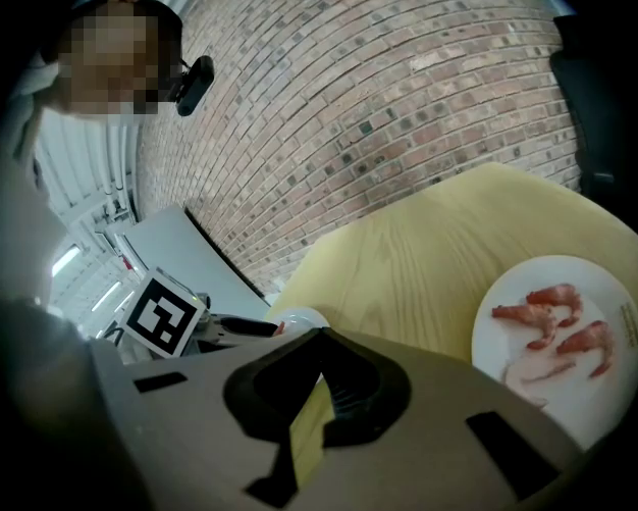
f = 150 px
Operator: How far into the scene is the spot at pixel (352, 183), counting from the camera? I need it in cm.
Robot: 59.1 cm
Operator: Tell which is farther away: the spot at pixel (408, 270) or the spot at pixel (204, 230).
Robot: the spot at pixel (204, 230)
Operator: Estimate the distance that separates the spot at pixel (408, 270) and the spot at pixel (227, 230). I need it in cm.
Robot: 119.1 cm
